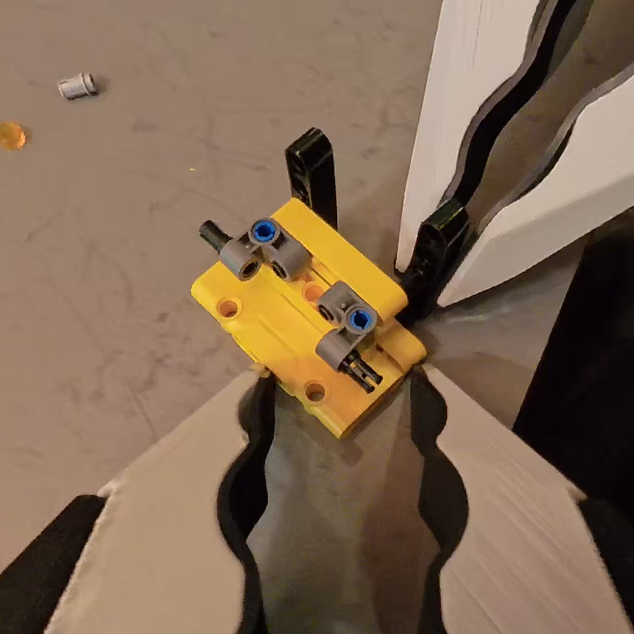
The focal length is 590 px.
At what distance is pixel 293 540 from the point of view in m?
0.14

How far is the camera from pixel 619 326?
0.20 meters

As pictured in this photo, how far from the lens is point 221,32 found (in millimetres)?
213

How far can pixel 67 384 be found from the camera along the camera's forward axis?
15.9 centimetres

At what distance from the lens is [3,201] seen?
0.613ft

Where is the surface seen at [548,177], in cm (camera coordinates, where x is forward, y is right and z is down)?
(12.5, 4.7, -2.6)

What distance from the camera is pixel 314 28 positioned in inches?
8.34

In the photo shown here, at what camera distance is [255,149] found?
0.19 metres

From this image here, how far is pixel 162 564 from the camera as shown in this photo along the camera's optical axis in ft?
0.26

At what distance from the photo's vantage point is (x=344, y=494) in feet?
0.46
